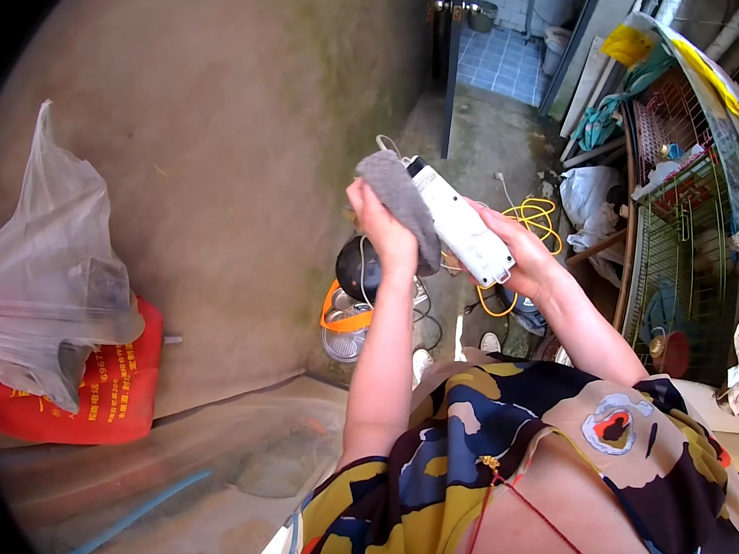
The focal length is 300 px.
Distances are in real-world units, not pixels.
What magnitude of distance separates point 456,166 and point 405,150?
11.15 inches

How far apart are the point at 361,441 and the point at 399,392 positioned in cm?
8.1

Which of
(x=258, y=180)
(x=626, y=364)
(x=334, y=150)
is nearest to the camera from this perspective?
(x=626, y=364)

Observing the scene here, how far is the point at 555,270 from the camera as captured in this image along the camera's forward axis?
287 millimetres

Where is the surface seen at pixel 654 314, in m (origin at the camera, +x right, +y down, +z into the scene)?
(0.794, 0.094, 0.530)

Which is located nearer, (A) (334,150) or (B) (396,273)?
(B) (396,273)

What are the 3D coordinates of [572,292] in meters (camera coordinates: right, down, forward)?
(0.229, 0.015, 0.276)

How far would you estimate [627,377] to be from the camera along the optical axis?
230mm

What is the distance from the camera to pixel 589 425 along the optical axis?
0.182 m

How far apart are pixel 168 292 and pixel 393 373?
479mm

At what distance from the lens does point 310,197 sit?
93.8cm

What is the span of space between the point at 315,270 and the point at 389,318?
843 millimetres

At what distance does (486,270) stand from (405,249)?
9.9 centimetres

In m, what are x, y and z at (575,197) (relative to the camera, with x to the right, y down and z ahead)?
(1.000, -0.414, 1.154)

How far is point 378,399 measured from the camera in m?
0.345

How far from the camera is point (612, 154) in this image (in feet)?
3.982

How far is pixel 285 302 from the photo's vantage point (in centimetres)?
98.4

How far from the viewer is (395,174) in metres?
0.337

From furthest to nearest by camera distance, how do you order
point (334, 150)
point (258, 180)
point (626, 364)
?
point (334, 150) → point (258, 180) → point (626, 364)

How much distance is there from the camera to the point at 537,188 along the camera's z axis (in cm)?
139.8

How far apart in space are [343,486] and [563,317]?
0.305 meters
